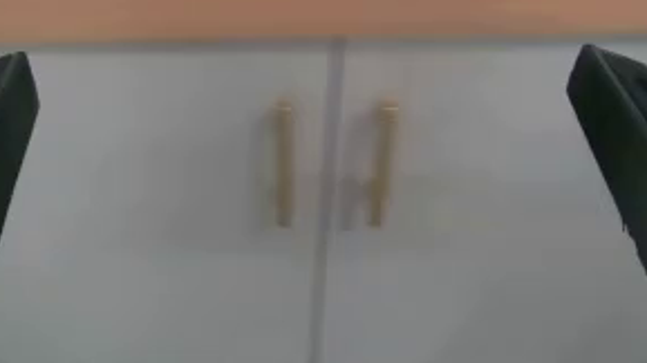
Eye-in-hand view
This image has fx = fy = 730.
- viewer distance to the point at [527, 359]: 88 cm
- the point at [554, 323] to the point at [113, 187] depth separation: 22 cm
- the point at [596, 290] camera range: 77 cm
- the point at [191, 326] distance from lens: 80 cm
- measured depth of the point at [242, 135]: 56 cm
